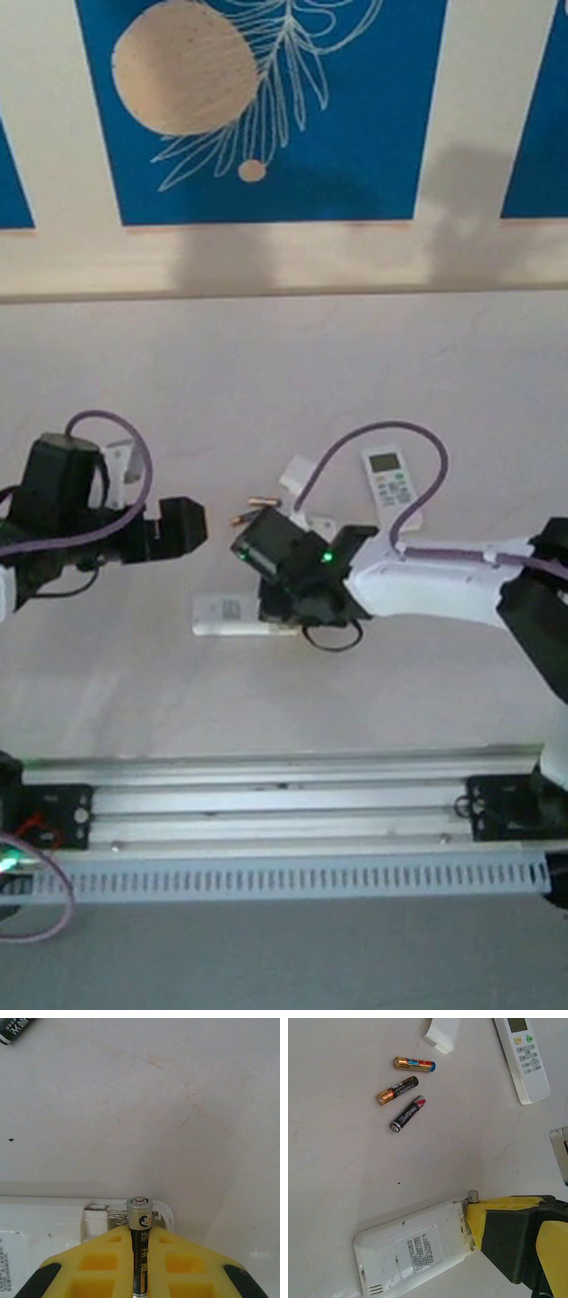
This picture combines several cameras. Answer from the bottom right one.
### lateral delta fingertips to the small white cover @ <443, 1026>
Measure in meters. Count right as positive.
0.038

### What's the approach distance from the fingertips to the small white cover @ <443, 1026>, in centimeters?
21.2

